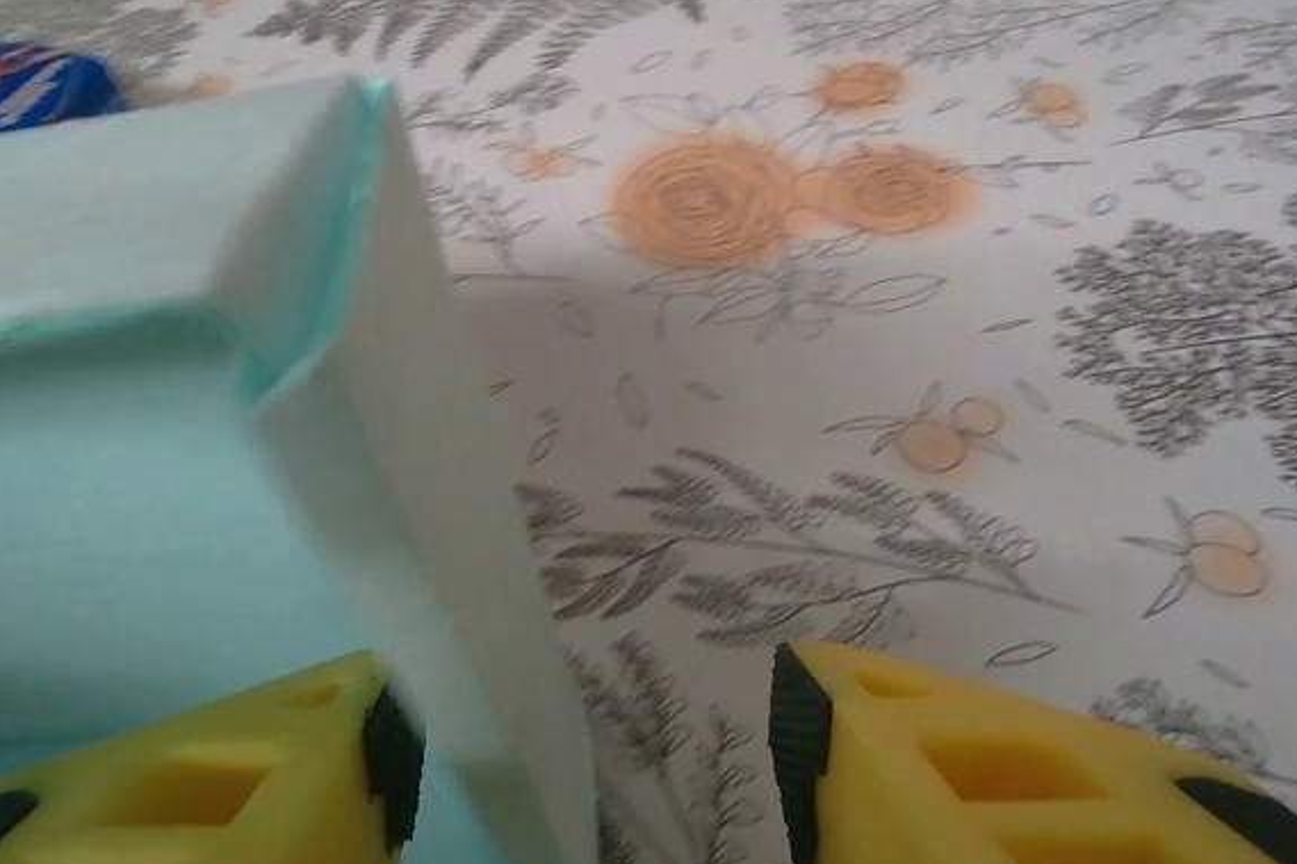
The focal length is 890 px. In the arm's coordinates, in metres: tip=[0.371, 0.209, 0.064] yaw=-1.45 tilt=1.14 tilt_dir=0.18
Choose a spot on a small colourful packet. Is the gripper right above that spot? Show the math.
Small colourful packet: at (5, 85)
Where the gripper would land: (642, 802)
Offset right in the picture ≈ -0.148 m
Offset up in the picture ≈ 0.161 m
Picture right, in the arm's axes = (cos(yaw), sin(yaw)) = (cos(-1.45), sin(-1.45)) = (0.121, -0.993)
Picture up, in the arm's axes = (-sin(yaw), cos(yaw)) = (0.993, 0.121)
Move = offset right × picture right + offset up × picture up = -0.148 × (0.121, -0.993) + 0.161 × (0.993, 0.121) = (0.142, 0.166) m
New position = tip + move = (0.371, 0.209) + (0.142, 0.166) = (0.513, 0.375) m
Distance to move = √(0.142² + 0.166²) = 0.218 m
Lined up (within 0.02 m)? 0.218 ≥ 0.02, so no
